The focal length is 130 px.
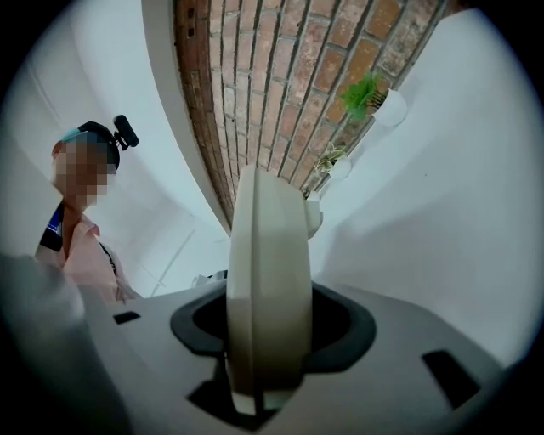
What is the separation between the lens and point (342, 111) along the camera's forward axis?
24.9 centimetres

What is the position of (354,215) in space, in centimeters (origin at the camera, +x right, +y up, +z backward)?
(13.2, -0.1, -18.5)

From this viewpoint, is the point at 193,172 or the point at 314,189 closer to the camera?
the point at 314,189

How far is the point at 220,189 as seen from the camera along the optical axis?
3.344ft

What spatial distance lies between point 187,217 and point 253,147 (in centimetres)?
236.8

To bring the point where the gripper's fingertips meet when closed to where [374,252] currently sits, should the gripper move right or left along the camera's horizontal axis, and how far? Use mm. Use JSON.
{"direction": "right", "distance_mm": 112}

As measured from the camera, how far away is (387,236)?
3.91 inches

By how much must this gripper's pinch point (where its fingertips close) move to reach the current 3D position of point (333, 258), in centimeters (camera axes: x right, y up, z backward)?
(10.4, -1.6, -7.8)

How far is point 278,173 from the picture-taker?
0.559 metres

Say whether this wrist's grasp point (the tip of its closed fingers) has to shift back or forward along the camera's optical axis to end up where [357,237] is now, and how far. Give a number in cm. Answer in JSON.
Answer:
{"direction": "forward", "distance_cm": 4.6}

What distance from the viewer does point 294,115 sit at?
32.0cm

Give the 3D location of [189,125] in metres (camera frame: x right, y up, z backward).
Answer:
(-0.391, 0.424, -0.475)

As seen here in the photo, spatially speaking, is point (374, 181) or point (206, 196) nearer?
point (374, 181)

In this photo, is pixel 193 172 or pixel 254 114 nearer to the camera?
pixel 254 114

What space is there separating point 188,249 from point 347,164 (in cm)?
252.6

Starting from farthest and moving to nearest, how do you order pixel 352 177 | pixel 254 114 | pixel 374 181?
pixel 254 114 → pixel 352 177 → pixel 374 181

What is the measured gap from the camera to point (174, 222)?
216.0cm

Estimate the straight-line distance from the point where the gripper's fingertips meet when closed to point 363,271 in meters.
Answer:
0.104

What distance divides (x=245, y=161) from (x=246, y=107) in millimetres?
266

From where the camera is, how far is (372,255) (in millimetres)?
109

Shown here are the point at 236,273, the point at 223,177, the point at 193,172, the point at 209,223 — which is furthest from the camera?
the point at 209,223

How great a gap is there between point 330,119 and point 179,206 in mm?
2837

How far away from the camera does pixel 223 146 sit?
57.5 centimetres

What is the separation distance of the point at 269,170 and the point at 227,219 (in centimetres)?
126.4

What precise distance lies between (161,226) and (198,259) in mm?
1054

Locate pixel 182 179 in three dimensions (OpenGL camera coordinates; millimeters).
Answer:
(-680, 266, -849)

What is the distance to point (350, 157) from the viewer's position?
302mm
